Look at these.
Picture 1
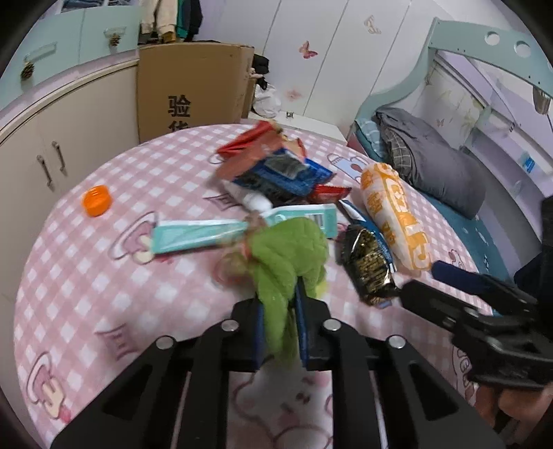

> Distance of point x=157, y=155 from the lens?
~21.1 cm
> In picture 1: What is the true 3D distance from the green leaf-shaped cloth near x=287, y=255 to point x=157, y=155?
~20.3 cm
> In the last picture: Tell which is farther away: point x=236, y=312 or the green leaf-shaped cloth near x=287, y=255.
The green leaf-shaped cloth near x=287, y=255
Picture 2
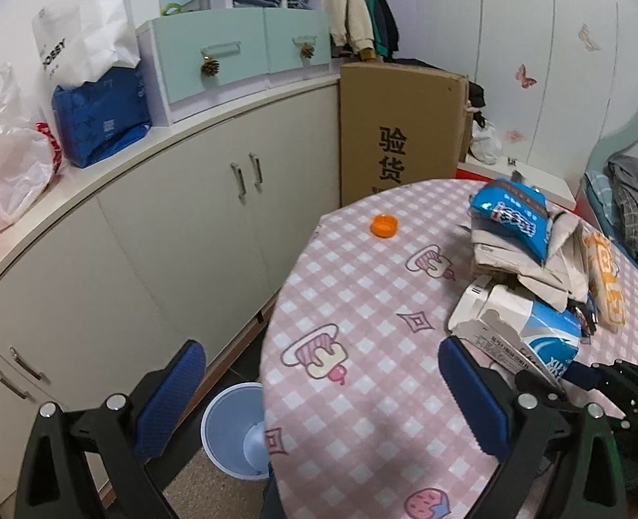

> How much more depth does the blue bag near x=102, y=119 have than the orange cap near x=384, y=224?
~13.1 cm
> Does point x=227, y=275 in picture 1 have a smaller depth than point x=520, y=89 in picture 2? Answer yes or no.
Yes
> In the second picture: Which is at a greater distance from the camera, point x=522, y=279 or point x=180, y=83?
Point x=180, y=83
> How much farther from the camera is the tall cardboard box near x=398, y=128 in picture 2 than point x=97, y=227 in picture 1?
76.7 cm
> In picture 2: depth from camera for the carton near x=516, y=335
~17.6 cm
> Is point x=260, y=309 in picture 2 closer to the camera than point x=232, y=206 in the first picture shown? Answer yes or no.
No
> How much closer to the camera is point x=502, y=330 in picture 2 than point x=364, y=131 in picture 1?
110.5 cm
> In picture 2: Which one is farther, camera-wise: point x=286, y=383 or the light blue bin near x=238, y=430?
The light blue bin near x=238, y=430
